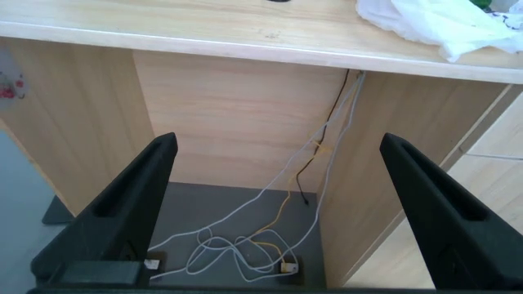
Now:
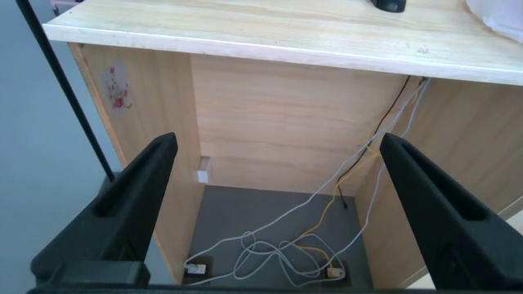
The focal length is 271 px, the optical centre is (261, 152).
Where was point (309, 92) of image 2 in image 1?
[253, 87]
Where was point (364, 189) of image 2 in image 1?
[322, 185]
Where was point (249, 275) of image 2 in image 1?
[201, 270]
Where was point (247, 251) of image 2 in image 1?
[202, 246]
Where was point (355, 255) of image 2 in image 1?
[310, 250]
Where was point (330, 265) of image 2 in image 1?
[282, 260]
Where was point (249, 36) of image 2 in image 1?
[84, 20]
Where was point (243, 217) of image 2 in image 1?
[202, 213]
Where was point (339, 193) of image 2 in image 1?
[298, 189]
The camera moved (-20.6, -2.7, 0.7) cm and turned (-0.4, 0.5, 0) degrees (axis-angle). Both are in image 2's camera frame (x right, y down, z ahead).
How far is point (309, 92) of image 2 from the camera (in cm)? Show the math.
Same point in image 1: (253, 87)
Lens distortion: small
Corrected for the turn = (253, 87) rotated by (0.4, -0.5, 0) degrees = (251, 85)
Parallax in x = 251 - 309 = -58 px
Pixels from centre = 251 - 261 = -10 px
Depth = (focal length * move right - pixels from centre * move ahead) / parallax = (271 * (-20.6) - (-10) * 0.7) / (-58) = (-5582.6 - (-7)) / (-58) = -5575.6 / (-58) = 96.1 cm
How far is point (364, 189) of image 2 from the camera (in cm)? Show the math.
Same point in image 1: (322, 185)
Lens distortion: small
Corrected for the turn = (322, 185) rotated by (0.4, -0.5, 0) degrees = (319, 183)
Parallax in x = 319 - 364 = -45 px
Pixels from centre = 319 - 261 = 58 px
Depth = (focal length * move right - pixels from centre * move ahead) / parallax = (271 * (-20.6) - 58 * 0.7) / (-45) = (-5582.6 - 40.6) / (-45) = -5623.2 / (-45) = 125.0 cm
